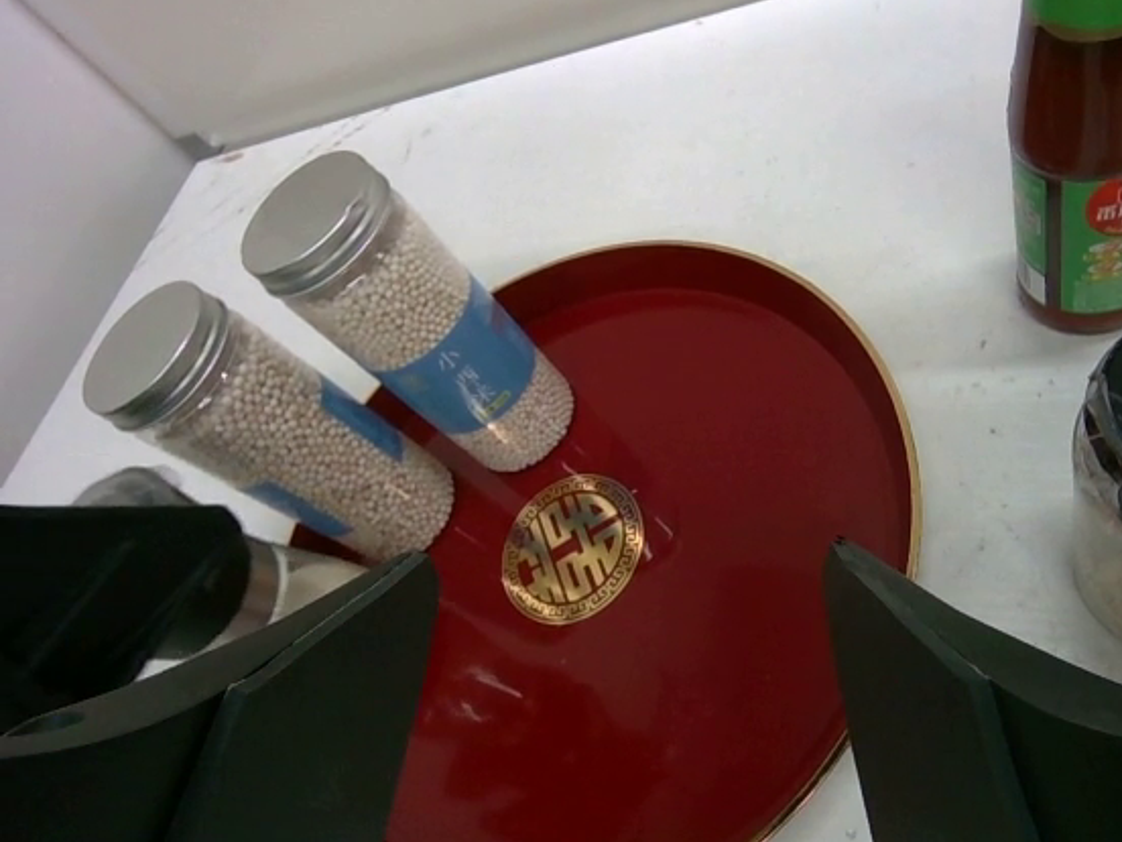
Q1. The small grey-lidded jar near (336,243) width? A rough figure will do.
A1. About 2 in.

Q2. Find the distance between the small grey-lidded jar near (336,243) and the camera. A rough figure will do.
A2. About 10 in.

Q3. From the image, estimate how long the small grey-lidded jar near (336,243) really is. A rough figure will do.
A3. About 6 in.

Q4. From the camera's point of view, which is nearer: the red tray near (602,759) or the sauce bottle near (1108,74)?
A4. The sauce bottle.

